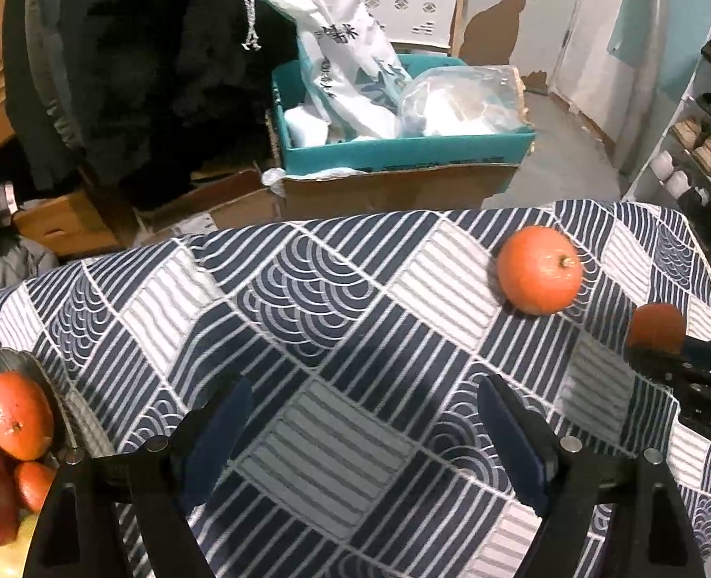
Can you tell how far pixel [144, 67] is from the camera?
29.2cm
How much farther from the camera is pixel [602, 108] than pixel [477, 340]?
84.4cm
depth of the dark coat at [127, 64]
26.2cm
the depth at the teal box at [407, 148]?
35.0cm
